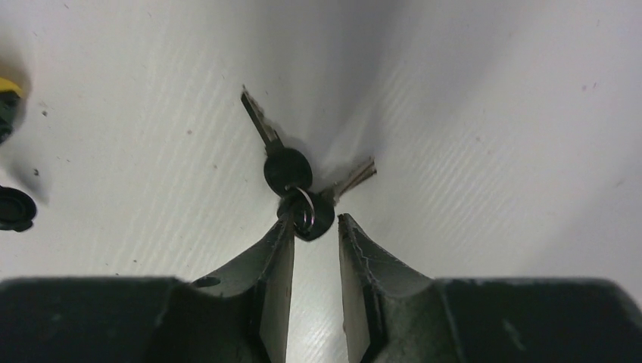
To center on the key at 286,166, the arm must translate left.
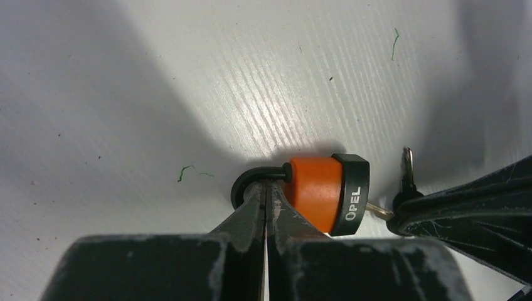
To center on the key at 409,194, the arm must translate right.
